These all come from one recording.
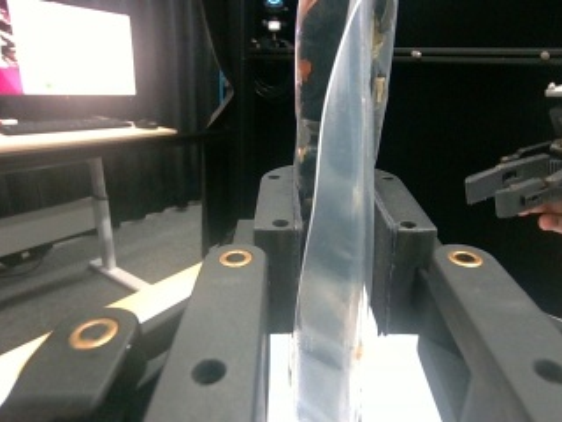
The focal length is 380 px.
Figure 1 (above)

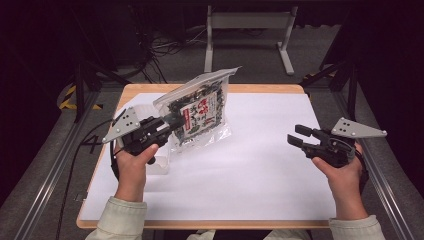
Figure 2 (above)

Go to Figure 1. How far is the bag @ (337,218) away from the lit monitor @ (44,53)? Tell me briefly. roughly 1.713 meters
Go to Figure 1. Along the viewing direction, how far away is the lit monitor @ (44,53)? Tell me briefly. It's 1.431 meters away.
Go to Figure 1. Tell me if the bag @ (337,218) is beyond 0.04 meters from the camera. Yes.
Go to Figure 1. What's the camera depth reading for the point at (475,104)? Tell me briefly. Somewhere near 1.019 meters.
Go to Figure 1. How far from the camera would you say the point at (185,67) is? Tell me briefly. About 2.422 meters from the camera.
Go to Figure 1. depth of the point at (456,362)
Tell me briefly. 0.069 meters or so.
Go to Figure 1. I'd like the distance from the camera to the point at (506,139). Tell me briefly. Close to 0.996 meters.
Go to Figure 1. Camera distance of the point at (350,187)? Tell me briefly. Maybe 0.078 meters.
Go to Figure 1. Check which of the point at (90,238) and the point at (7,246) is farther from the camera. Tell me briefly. The point at (90,238) is deeper.
